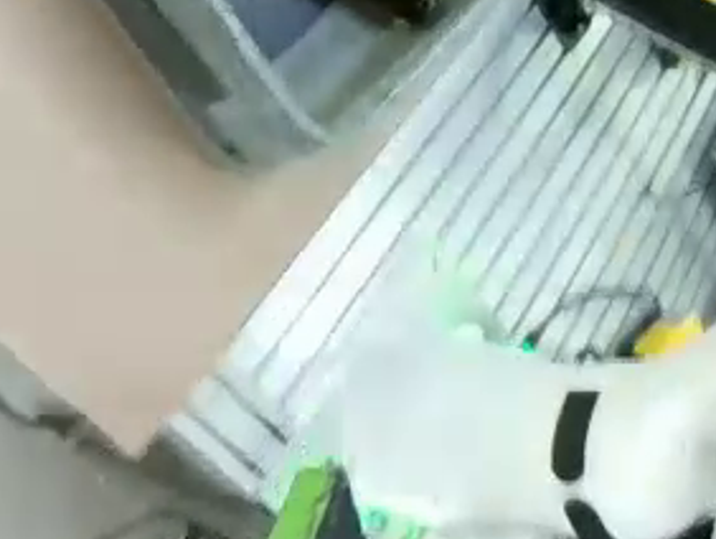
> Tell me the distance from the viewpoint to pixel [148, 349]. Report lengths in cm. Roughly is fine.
Roughly 44 centimeters.
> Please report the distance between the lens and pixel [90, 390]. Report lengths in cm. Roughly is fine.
Roughly 42 centimeters.
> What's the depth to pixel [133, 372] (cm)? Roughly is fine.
Roughly 43 centimeters.
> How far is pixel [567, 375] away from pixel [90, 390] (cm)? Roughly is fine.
Roughly 30 centimeters.
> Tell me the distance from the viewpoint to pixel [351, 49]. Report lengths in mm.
Roughly 493 millimeters.
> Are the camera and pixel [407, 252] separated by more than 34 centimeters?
Yes.
